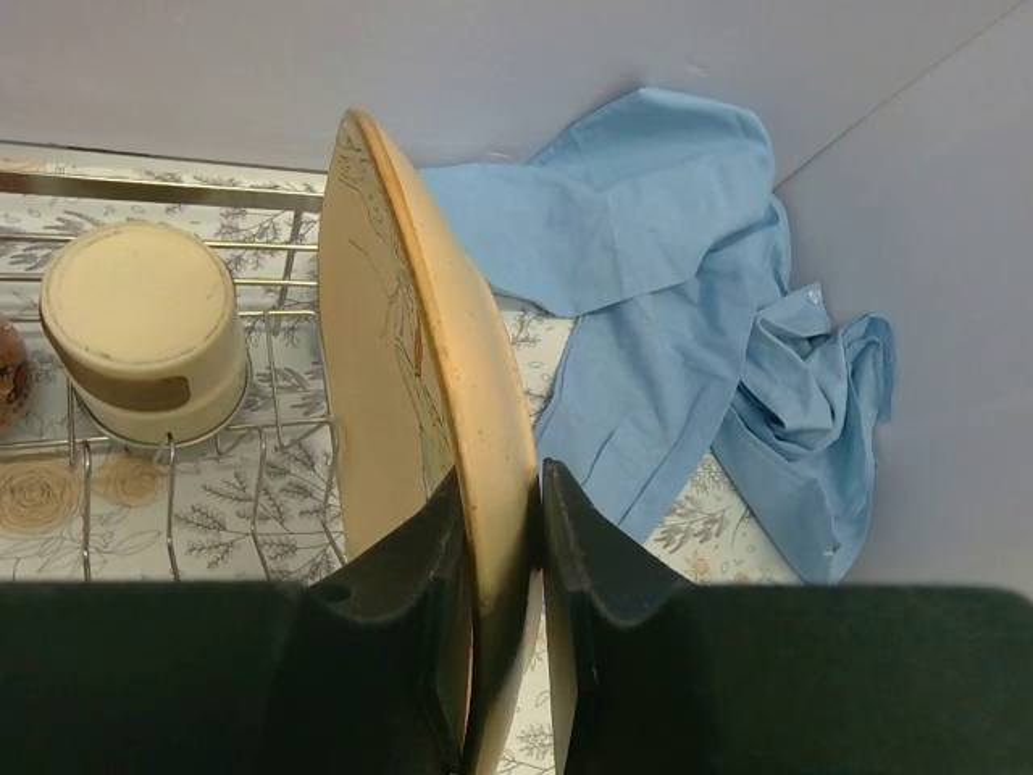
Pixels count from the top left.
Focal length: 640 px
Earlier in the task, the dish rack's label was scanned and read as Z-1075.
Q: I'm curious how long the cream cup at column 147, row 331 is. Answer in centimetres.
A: 9.6
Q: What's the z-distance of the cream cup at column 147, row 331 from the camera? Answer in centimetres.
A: 23.1
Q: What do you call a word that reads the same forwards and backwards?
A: A word that reads the same in both directions is called a palindrome.
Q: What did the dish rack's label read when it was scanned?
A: It read Z-1075.
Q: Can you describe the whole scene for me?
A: A dark two-fingered gripper is holding a cream plate by its edge above a surface with a floral pattern. To the left, a wire rack holds an upside-down cream cup, with part of a reddish-brown object at the edge of the view. A crumpled light blue cloth lies on the right beside plain grey walls.
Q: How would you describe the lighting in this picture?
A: Soft and rather dim.
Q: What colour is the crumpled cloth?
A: The crumpled cloth is light blue.
